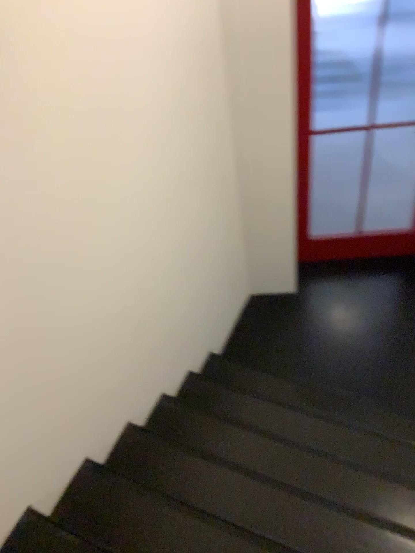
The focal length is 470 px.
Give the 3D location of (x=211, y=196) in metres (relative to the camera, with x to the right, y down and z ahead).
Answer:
(0.02, -0.45, 2.67)

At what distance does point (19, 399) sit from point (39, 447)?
0.82 ft

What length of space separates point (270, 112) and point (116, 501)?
2053 millimetres

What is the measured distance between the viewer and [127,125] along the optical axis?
70.0 inches

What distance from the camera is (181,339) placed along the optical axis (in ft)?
8.75

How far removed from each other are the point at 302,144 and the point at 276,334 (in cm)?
133

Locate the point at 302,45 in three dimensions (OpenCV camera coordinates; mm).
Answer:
(532, -1296, 2637)

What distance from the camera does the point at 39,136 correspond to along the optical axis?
1.38 meters

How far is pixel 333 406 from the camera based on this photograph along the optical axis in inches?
103

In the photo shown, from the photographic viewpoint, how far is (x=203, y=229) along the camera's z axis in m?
2.64

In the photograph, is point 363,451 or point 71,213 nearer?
point 71,213

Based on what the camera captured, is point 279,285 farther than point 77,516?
Yes

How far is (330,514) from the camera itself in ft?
6.03

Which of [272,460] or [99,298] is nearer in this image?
[99,298]

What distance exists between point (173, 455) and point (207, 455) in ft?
0.54

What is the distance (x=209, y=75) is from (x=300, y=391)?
1818 millimetres

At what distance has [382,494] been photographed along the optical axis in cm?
203

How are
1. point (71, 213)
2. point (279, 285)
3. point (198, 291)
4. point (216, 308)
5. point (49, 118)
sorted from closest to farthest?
point (49, 118), point (71, 213), point (198, 291), point (216, 308), point (279, 285)

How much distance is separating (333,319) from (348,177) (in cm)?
160

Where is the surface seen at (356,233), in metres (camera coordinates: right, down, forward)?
(1.26, -0.35, 3.96)

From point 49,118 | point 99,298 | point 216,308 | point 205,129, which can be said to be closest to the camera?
point 49,118

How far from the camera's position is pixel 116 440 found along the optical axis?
2.16 meters

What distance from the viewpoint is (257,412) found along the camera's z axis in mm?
2494
